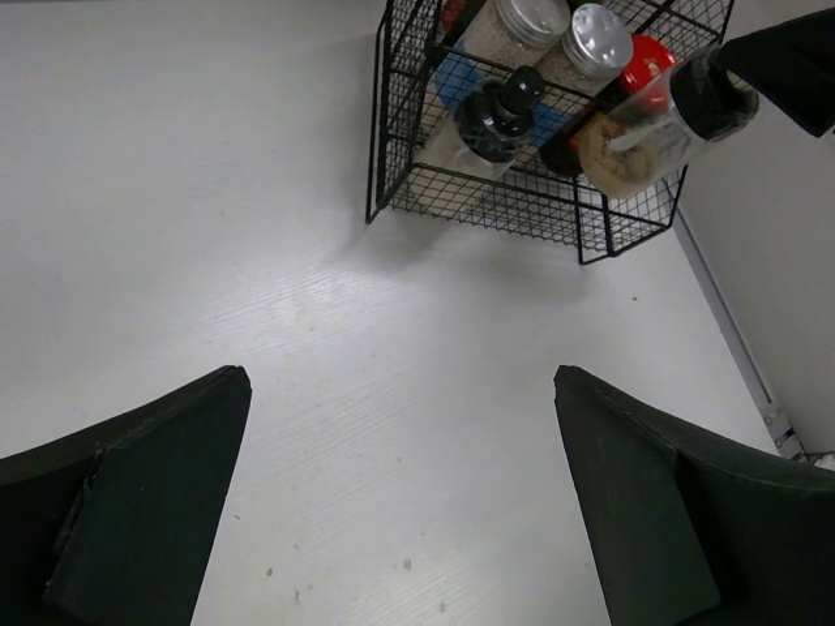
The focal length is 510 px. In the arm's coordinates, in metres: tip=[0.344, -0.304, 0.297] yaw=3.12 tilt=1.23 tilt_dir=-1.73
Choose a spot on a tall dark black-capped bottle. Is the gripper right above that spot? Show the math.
Tall dark black-capped bottle: pixel (483, 137)
Spot straight below the gripper: (279, 445)
Error right in the image ≈ 0.105 m
Error up in the image ≈ 0.203 m
Image right, in the arm's axes = (cos(yaw), sin(yaw)) = (cos(3.12), sin(3.12)) = (-1.000, 0.022)
Image up, in the arm's axes = (-sin(yaw), cos(yaw)) = (-0.022, -1.000)
Move = error right × image right + error up × image up = 0.105 × (-1.000, 0.022) + 0.203 × (-0.022, -1.000) = (-0.109, -0.201) m
Goal = tip + move = (0.344, -0.304) + (-0.109, -0.201) = (0.235, -0.505) m
Distance to move = √((-0.109)² + (-0.201)²) = 0.229 m
Lined up (within 0.02 m)? 0.229 ≥ 0.02, so no
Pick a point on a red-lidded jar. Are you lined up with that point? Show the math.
Red-lidded jar: pixel (650, 59)
Spot straight below the gripper: (279, 445)
Error right in the image ≈ 0.247 m
Error up in the image ≈ 0.298 m
Image right, in the arm's axes = (cos(yaw), sin(yaw)) = (cos(3.12), sin(3.12)) = (-1.000, 0.022)
Image up, in the arm's axes = (-sin(yaw), cos(yaw)) = (-0.022, -1.000)
Move = error right × image right + error up × image up = 0.247 × (-1.000, 0.022) + 0.298 × (-0.022, -1.000) = (-0.254, -0.293) m
Goal = tip + move = (0.344, -0.304) + (-0.254, -0.293) = (0.090, -0.597) m
Distance to move = √((-0.254)² + (-0.293)²) = 0.388 m
Lined up (within 0.02 m)? 0.388 ≥ 0.02, so no
